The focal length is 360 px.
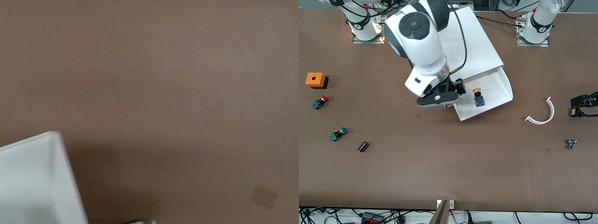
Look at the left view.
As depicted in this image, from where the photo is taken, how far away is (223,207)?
1.619ft

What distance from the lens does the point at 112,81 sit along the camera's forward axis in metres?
0.503

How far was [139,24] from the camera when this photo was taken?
0.496m

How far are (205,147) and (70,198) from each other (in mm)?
246

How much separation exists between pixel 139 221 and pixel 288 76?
0.915 feet

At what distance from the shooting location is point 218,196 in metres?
0.494

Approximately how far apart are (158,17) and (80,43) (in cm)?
11.4

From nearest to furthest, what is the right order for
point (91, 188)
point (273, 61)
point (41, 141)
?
point (41, 141) < point (273, 61) < point (91, 188)

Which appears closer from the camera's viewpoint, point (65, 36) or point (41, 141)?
point (41, 141)

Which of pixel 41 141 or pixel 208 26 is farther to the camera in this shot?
pixel 208 26

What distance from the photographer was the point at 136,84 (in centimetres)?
49.9

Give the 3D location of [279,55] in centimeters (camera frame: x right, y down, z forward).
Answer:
(16.8, -7.4, 47.9)

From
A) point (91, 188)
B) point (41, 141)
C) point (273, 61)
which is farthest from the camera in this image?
point (91, 188)

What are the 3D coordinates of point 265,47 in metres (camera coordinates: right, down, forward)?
(0.152, -0.085, 0.480)

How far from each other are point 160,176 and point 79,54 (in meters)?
0.203

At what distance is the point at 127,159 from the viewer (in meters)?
0.504

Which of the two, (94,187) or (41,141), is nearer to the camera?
(41,141)

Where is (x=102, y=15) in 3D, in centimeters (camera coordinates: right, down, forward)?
(-6.6, -13.5, 50.0)

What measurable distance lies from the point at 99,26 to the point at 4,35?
5.67 inches

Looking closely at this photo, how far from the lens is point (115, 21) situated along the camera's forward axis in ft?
1.637

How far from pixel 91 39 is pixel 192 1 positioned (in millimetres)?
148

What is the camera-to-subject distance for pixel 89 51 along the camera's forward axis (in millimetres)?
504

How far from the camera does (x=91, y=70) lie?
505 mm
